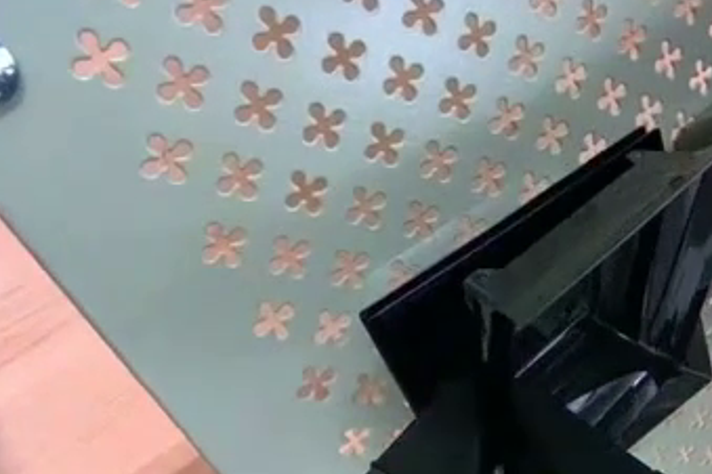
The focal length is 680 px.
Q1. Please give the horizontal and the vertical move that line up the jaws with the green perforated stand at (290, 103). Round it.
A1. Left: 0.03 meters, up: 0.05 meters

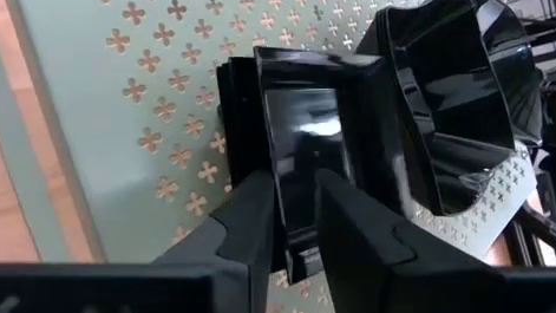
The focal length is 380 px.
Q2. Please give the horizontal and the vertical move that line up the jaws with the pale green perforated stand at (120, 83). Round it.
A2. Left: 0.05 meters, up: 0.03 meters

